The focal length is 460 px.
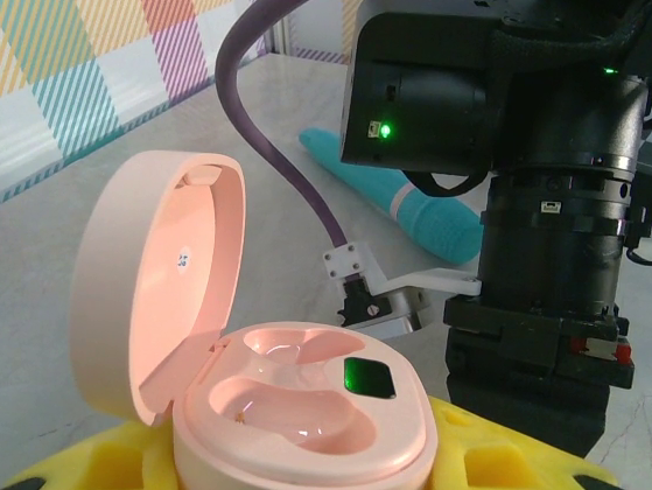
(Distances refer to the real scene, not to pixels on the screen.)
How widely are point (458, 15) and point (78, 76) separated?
1.592 ft

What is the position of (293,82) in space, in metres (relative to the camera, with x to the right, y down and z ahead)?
(-0.046, -0.226, 0.641)

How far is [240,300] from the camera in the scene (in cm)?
33.0

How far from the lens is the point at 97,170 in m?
0.48

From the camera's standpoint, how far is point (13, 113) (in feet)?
1.49

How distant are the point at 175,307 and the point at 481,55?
14.2 cm

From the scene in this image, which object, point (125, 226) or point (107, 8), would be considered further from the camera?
point (107, 8)

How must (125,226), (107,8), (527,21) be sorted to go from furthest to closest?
1. (107,8)
2. (527,21)
3. (125,226)

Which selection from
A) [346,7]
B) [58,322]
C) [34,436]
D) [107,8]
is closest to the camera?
[34,436]

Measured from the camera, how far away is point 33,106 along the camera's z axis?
47.0cm

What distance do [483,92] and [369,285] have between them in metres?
0.10

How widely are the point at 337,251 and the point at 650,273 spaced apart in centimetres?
25.3

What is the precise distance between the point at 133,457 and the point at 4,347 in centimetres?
30.6

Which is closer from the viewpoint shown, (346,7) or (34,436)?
(34,436)

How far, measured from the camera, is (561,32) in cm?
16.1

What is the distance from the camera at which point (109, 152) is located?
509 millimetres

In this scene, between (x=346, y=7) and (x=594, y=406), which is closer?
(x=594, y=406)

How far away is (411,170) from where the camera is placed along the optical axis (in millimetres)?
205

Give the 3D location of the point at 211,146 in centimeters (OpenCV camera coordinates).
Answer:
(-12.8, -11.0, 50.8)

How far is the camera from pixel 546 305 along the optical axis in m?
0.18

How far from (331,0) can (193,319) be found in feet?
2.40

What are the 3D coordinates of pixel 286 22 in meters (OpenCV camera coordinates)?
(-0.067, -0.370, 0.766)

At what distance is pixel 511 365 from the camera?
18.8cm
